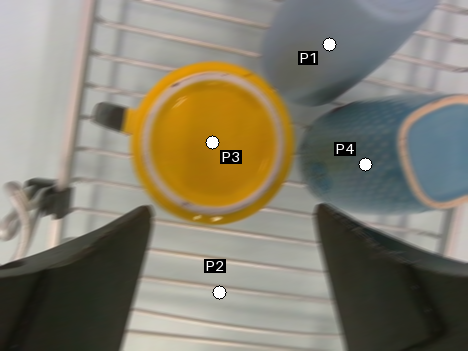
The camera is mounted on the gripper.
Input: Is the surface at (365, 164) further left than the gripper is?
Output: no
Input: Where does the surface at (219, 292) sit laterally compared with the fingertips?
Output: left by 0.015 metres
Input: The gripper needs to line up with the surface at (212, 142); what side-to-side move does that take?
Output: left by 0.010 metres
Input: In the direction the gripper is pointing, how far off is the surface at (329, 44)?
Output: approximately 0.066 metres
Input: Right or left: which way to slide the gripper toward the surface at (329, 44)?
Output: right
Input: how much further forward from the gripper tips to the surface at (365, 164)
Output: approximately 0.018 metres
